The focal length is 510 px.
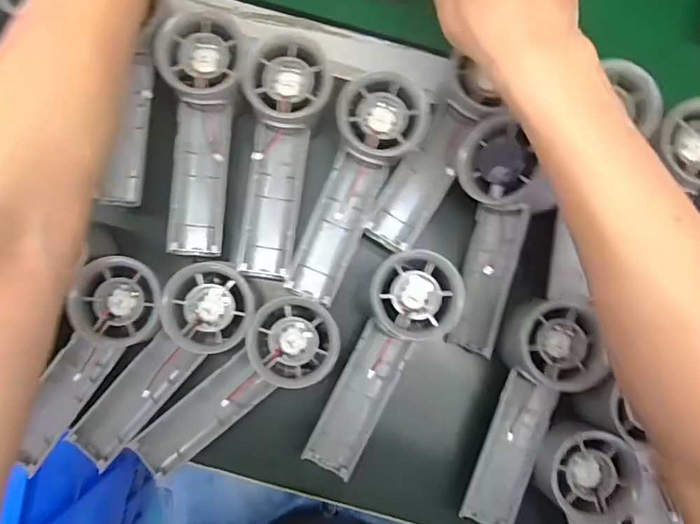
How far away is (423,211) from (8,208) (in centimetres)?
24.2

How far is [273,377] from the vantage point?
1.058ft

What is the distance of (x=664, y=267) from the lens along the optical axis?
0.239m

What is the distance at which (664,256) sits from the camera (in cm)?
23.9

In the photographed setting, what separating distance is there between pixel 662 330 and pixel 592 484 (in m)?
0.146

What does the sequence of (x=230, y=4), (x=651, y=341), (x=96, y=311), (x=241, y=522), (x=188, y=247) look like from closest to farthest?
(x=651, y=341) → (x=96, y=311) → (x=188, y=247) → (x=230, y=4) → (x=241, y=522)

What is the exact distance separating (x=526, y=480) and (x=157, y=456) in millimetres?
249

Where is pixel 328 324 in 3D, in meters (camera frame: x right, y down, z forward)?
(-0.015, 0.041, 0.326)

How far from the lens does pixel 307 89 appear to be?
343mm

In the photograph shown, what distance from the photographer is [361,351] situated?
343mm

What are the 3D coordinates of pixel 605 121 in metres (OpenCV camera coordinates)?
(0.120, -0.066, 0.251)

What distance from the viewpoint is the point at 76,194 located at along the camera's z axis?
24.7 centimetres

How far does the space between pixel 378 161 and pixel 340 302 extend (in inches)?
4.21

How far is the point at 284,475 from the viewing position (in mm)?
358

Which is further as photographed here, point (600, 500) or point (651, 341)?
point (600, 500)

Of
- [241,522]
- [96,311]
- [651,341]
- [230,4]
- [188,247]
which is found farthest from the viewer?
[241,522]

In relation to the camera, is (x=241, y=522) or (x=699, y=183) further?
(x=241, y=522)

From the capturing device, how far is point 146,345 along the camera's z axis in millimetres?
334

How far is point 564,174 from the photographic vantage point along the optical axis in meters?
0.257

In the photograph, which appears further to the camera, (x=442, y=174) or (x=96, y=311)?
(x=442, y=174)

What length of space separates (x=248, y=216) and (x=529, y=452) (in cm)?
24.9

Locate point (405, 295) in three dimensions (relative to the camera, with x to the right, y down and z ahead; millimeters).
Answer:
(36, 23, 336)

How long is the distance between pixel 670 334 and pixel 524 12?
16.8cm
